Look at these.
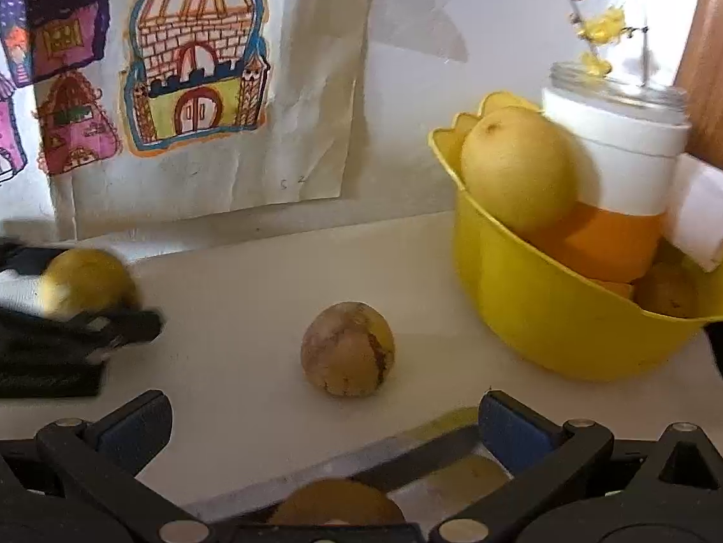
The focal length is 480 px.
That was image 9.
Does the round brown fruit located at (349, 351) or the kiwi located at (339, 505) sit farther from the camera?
The round brown fruit

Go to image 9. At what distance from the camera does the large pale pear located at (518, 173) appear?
0.180m

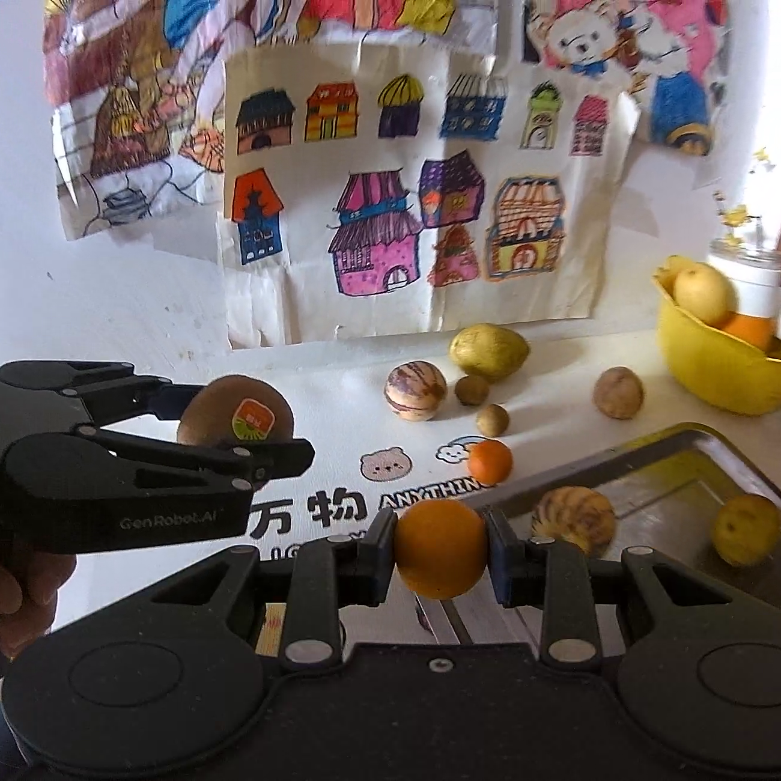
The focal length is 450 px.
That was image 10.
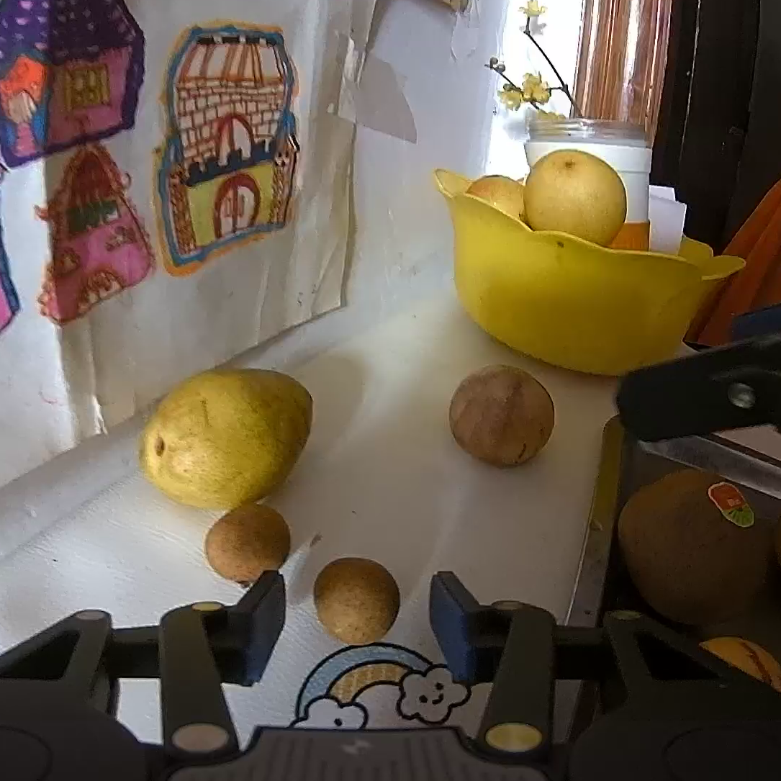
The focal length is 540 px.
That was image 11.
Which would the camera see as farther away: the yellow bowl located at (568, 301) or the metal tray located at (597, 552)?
The yellow bowl

